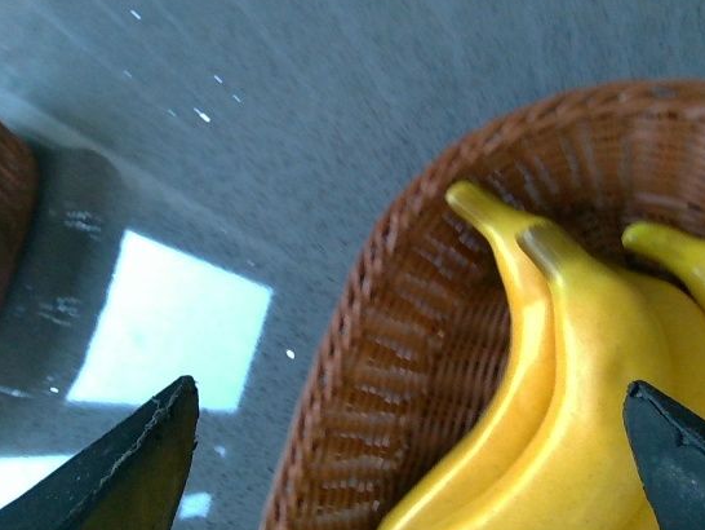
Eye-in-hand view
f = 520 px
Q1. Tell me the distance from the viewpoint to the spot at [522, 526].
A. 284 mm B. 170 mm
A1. B

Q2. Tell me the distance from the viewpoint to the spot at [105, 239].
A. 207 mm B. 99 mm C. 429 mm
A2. C

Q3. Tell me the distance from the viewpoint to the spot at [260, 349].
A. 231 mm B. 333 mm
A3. B

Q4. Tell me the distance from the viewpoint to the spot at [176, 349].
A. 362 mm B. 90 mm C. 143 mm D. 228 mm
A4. A

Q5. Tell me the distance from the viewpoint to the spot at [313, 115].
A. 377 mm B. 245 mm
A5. A

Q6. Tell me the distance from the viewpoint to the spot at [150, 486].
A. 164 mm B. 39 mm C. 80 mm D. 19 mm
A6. C

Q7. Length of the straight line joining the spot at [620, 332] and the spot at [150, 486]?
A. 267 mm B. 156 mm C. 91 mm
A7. B

